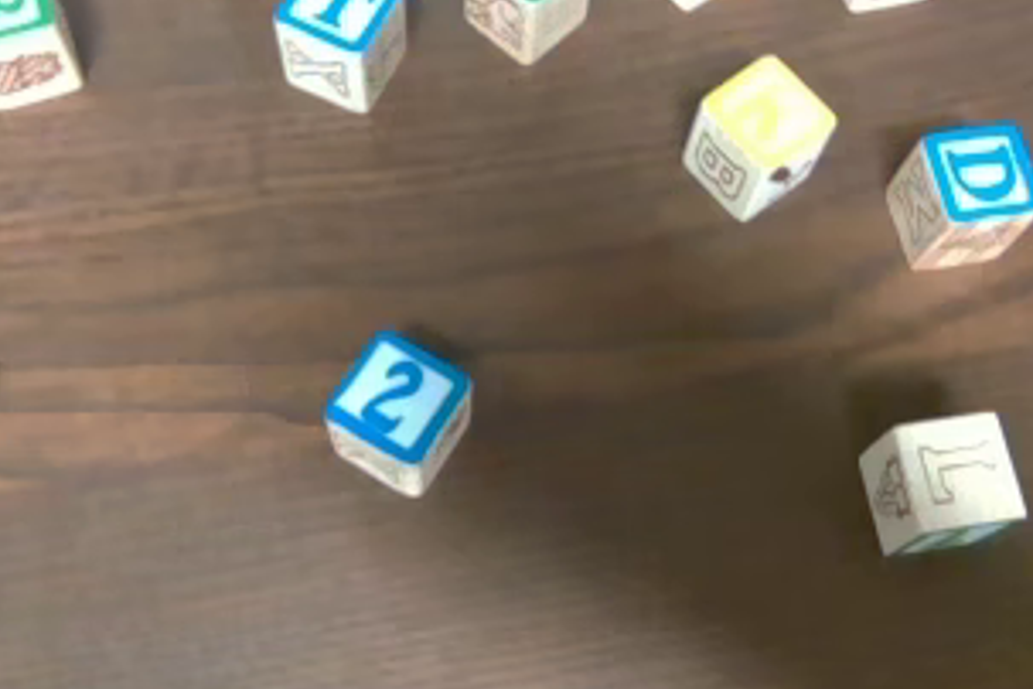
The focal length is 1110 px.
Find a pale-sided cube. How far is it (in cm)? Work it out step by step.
Position in the image: (939, 475)
Opposite edges: (869, 501), (1012, 466)
Size in the image = sqrt((1012 - 869)^2 + (501 - 466)^2) = 147 px
Physical size: about 3.8 cm
Depth = focal length * physical size / size in the image = 1110 * 3.8 / 147 = 28.7 cm
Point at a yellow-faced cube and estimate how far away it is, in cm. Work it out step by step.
Position in the image: (765, 124)
Opposite edges: (706, 188), (807, 87)
Size in the image = sqrt((807 - 706)^2 + (188 - 87)^2) = 143 px
Physical size: about 4.1 cm
Depth = focal length * physical size / size in the image = 1110 * 4.1 / 143 = 31.8 cm
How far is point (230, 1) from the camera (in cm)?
36.6
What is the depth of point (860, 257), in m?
0.347
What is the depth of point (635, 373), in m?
0.331
